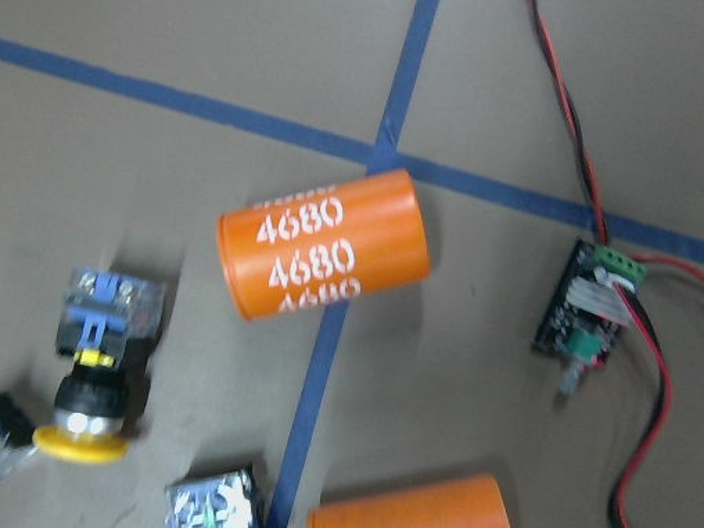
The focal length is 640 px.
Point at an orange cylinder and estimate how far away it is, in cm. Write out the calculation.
Pixel: (305, 250)
Edges: (223, 269), (422, 223)
Size in pixels = √((422 - 223)² + (269 - 223)²) = 204 px
Actual size ≈ 7.9 cm
Distance = focal length × actual size / size in pixels = 640 × 7.9 / 204 = 24.8 cm
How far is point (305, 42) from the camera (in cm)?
29.5
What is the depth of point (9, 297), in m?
0.298
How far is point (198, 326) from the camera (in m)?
0.296
